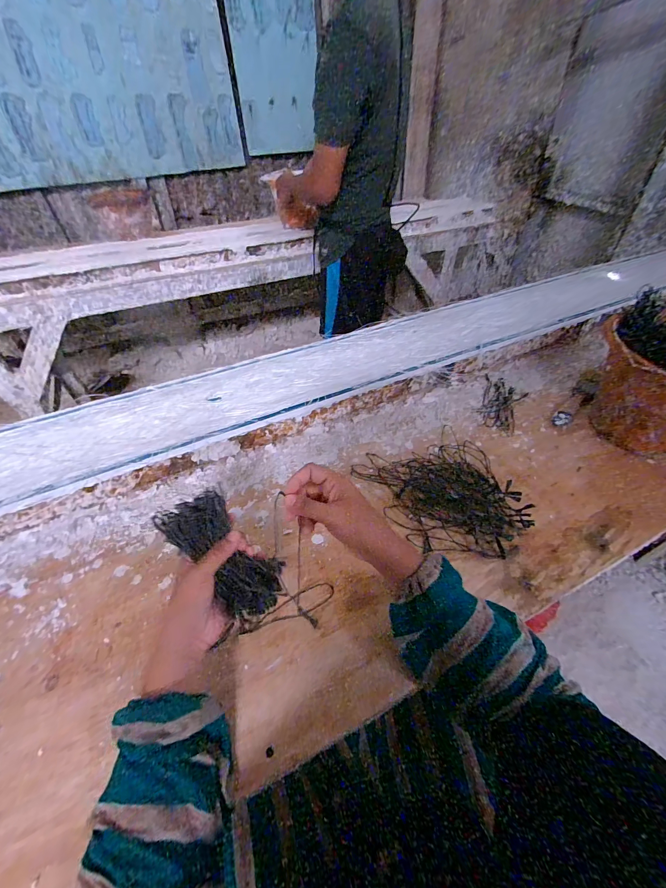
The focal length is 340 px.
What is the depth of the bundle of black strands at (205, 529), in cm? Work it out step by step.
Endpoints: (180, 502), (269, 611)
Physical span: about 14.5 cm
Apparent span = sqrt((269 - 180)^2 + (611 - 502)^2) = 141 px
Distance = focal length * physical span / apparent span = 340 * 14.5 / 141 = 35.0 cm
